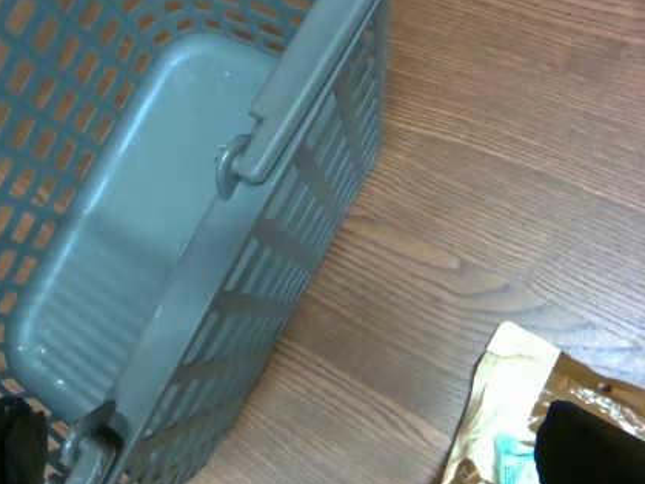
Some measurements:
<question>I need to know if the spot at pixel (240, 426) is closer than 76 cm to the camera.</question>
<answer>yes</answer>
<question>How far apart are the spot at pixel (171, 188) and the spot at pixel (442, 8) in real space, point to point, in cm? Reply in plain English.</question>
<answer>I get 28.3 cm.</answer>
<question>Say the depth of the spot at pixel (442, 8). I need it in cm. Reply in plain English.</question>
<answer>It's about 44.2 cm away.</answer>
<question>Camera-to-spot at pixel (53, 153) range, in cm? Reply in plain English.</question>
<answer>About 40.2 cm.</answer>
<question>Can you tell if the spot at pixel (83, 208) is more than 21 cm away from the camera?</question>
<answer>yes</answer>
